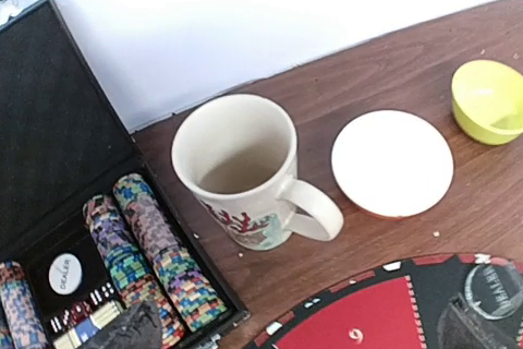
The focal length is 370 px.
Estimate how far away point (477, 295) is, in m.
0.30
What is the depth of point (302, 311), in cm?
31.4
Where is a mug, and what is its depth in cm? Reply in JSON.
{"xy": [234, 146], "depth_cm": 32.2}
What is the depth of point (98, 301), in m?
0.30
